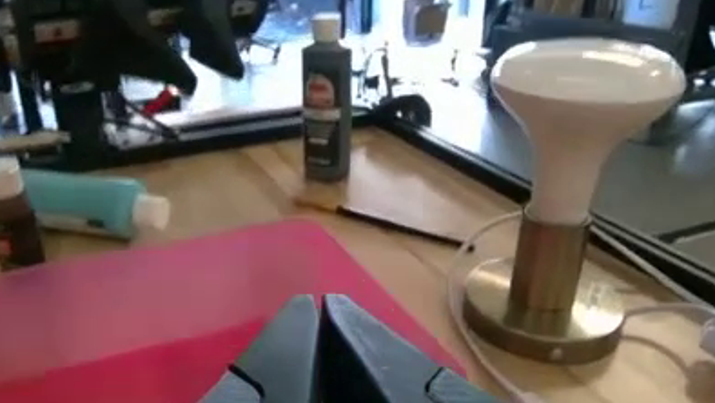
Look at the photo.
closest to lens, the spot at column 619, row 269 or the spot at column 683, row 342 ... The spot at column 683, row 342.
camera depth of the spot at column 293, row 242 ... 39 cm.
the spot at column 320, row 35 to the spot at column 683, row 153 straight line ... 303 cm.
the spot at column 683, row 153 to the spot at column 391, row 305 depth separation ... 283 cm.
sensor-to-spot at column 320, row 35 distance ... 57 cm.
